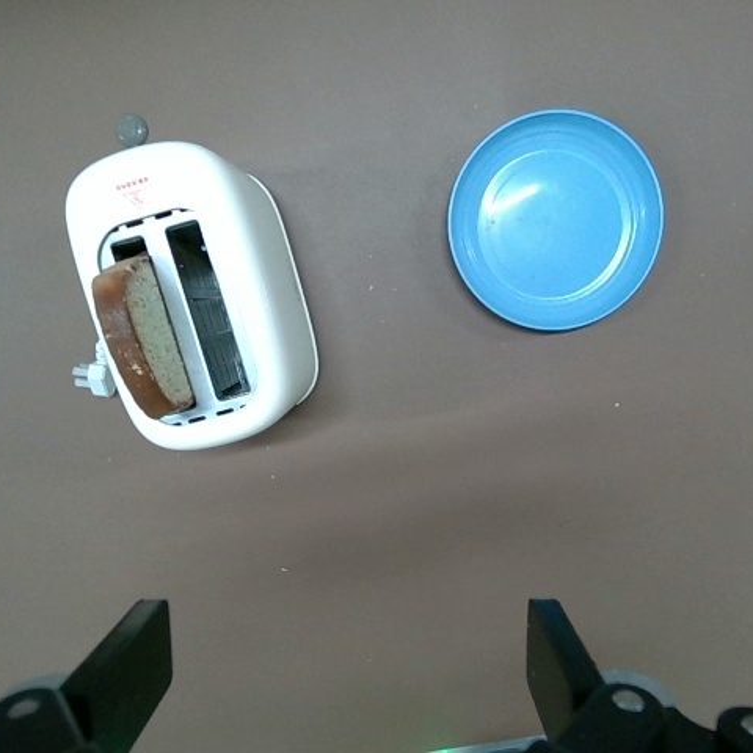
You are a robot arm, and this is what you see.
Prompt: If the image gets a direction arrow showing which way the gripper must move to reach the toaster, does it point right or left? Answer in JSON.
Response: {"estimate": "left"}

Prompt: Splitting the photo down the middle, which half would be wrong to throw away if the toaster is needed, right or left? Answer in JSON.
Response: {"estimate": "left"}

